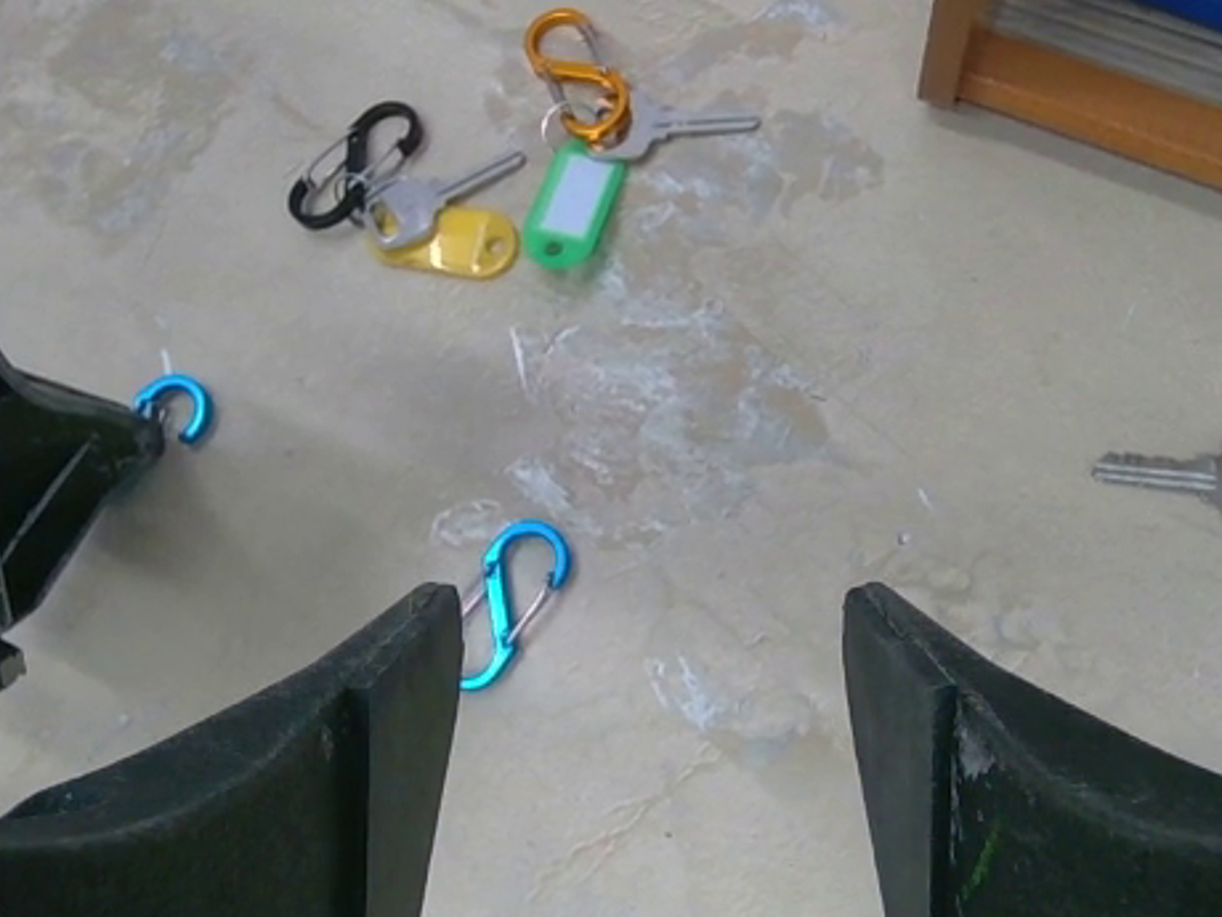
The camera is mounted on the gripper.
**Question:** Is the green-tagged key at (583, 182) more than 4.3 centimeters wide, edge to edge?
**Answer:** no

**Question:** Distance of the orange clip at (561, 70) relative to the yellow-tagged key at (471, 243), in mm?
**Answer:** 62 millimeters

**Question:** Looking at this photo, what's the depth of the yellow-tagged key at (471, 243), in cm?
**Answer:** 31.9 centimeters

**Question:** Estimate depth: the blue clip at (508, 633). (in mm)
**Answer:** 289 millimeters

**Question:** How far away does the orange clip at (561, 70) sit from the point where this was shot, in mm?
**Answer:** 325 millimeters

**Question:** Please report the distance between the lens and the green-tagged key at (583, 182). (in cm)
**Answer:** 31.5 centimeters

